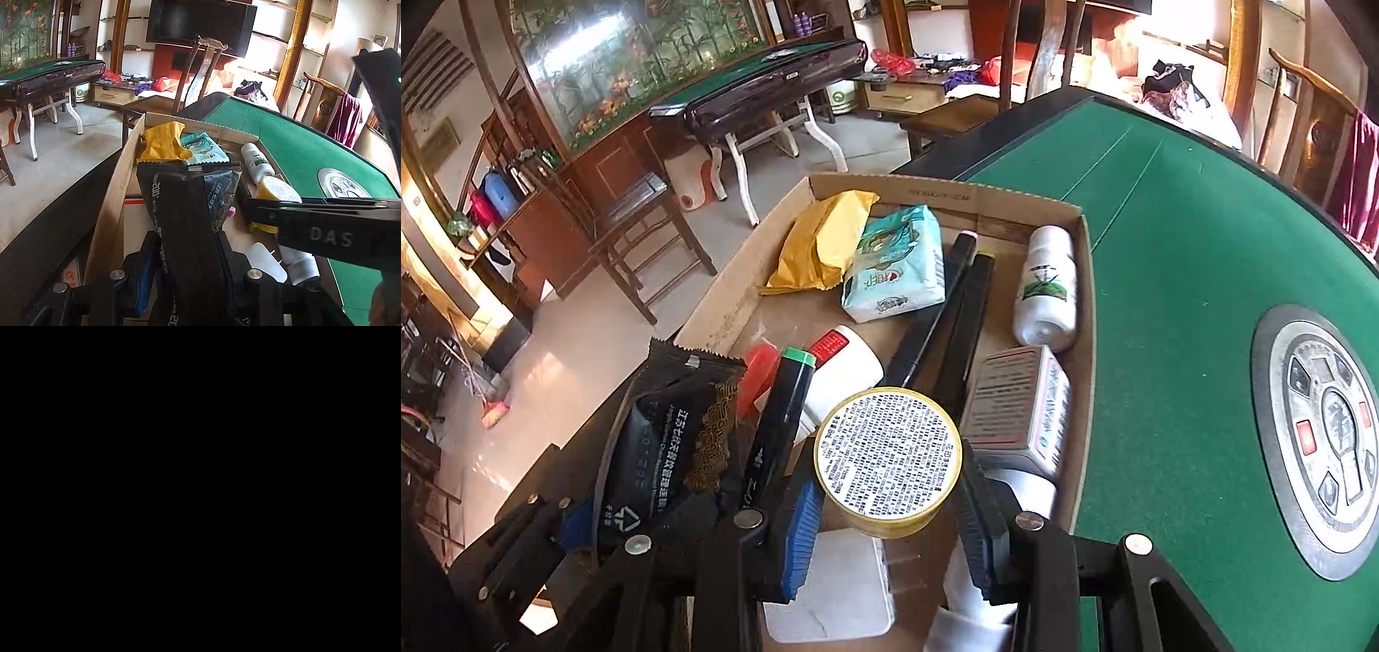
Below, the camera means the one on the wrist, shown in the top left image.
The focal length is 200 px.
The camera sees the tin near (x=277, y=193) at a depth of fifteen centimetres.
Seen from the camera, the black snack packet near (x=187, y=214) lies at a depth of nine centimetres.
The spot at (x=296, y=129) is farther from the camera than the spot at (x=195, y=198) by fifty-three centimetres.
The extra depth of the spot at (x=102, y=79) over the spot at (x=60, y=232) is one hundred forty-eight centimetres.
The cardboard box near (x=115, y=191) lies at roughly seventeen centimetres from the camera.
